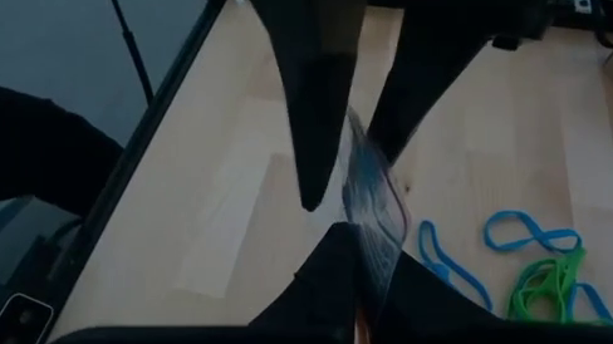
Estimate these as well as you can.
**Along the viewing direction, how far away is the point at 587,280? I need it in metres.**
~0.299 metres

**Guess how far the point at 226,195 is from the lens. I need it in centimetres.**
~35.5 centimetres

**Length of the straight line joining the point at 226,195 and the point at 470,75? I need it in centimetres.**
~27.2 centimetres

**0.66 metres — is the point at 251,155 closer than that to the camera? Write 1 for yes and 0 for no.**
1

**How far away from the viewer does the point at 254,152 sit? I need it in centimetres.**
~37.8 centimetres

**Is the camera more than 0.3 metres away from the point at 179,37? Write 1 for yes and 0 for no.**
1

